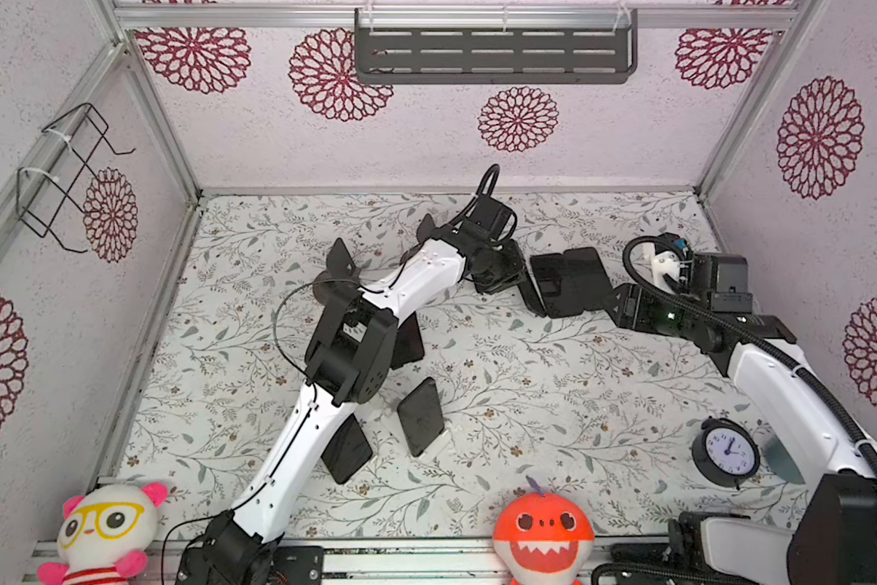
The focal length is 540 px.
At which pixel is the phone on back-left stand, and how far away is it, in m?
(577, 273), 1.118 m
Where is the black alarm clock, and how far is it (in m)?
(722, 450), 0.840 m
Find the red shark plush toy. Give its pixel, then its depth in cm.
(544, 543), 70.4 cm
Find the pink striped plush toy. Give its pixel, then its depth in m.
(103, 535), 0.722 m
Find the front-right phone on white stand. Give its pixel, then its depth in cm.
(422, 419), 92.4 cm
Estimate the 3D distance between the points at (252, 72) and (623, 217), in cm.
83.2
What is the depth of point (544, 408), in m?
0.917
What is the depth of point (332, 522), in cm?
80.3
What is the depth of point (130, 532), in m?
0.729
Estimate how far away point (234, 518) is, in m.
0.663
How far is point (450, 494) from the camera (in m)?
0.829
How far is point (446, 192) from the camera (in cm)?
125.3
